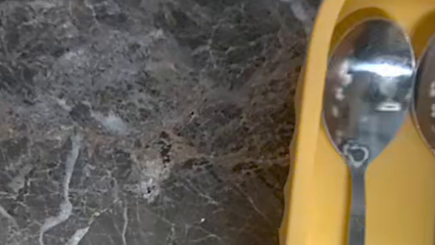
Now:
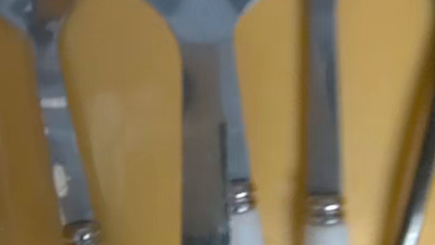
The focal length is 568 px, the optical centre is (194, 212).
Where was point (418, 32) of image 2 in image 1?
out of view
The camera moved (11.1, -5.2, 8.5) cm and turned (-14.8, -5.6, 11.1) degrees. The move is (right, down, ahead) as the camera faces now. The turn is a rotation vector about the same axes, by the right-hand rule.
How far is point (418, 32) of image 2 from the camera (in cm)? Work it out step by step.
In image 1: out of view, so can't triangulate
Estimated depth ~ 12.4 cm
